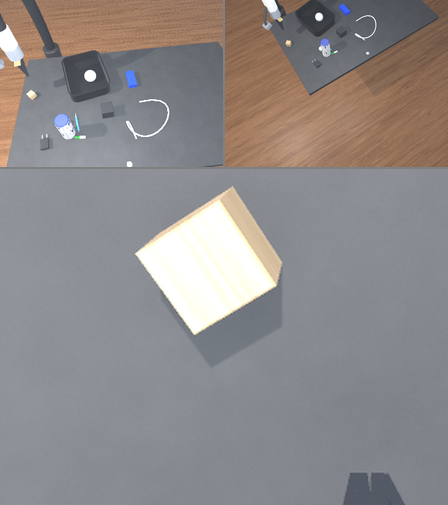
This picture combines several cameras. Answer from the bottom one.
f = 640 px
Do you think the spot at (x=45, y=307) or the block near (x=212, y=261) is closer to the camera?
The block near (x=212, y=261)
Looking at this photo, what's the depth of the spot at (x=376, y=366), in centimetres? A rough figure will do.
Approx. 21 cm
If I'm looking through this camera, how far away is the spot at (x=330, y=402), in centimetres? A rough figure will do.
Approx. 22 cm
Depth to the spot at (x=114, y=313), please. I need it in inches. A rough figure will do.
Approx. 9 in
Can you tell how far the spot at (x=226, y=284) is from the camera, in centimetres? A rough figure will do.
Approx. 18 cm
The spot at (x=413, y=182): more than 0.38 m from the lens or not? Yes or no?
No
